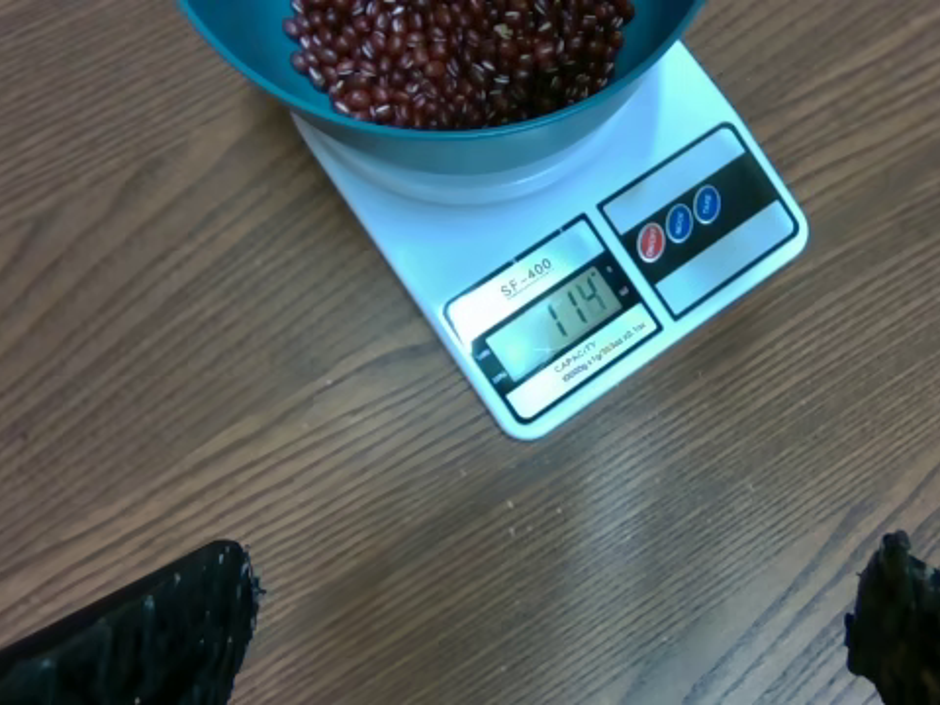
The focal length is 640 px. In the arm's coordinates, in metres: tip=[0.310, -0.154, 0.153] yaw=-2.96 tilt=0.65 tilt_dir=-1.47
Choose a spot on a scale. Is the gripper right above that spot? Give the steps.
Scale: at (570, 257)
Spot straight below the gripper: (539, 514)
Gap right in the image ≈ 0.010 m
Gap up in the image ≈ 0.099 m
Image right, in the arm's axes = (cos(yaw), sin(yaw)) = (cos(-2.96), sin(-2.96)) = (-0.984, -0.181)
Image up, in the arm's axes = (-sin(yaw), cos(yaw)) = (0.181, -0.984)
Move = gap right · image right + gap up · image up = 0.010 · (-0.984, -0.181) + 0.099 · (0.181, -0.984) = (0.008, -0.099) m
New position = tip + move = (0.310, -0.154) + (0.008, -0.099) = (0.318, -0.253) m
Length of the move = √(0.008² + (-0.099)²) = 0.099 m
Lined up (within 0.02 m)? 0.099 ≥ 0.02, so no
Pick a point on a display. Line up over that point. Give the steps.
Display: at (545, 331)
Spot straight below the gripper: (539, 514)
Gap right in the image ≈ 0.001 m
Gap up in the image ≈ 0.070 m
Image right, in the arm's axes = (cos(yaw), sin(yaw)) = (cos(-2.96), sin(-2.96)) = (-0.984, -0.181)
Image up, in the arm's axes = (-sin(yaw), cos(yaw)) = (0.181, -0.984)
Move = gap right · image right + gap up · image up = 0.001 · (-0.984, -0.181) + 0.070 · (0.181, -0.984) = (0.012, -0.069) m
New position = tip + move = (0.310, -0.154) + (0.012, -0.069) = (0.322, -0.223) m
Length of the move = √(0.012² + (-0.069)²) = 0.070 m
Lined up before moving (within 0.02 m)? 0.070 ≥ 0.02, so no
